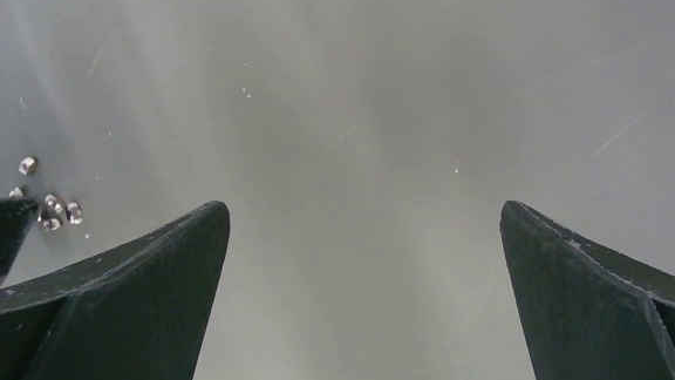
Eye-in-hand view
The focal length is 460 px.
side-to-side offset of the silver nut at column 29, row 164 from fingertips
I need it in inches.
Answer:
Left 9.8 inches.
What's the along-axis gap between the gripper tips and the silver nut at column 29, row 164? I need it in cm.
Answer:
12.5 centimetres.
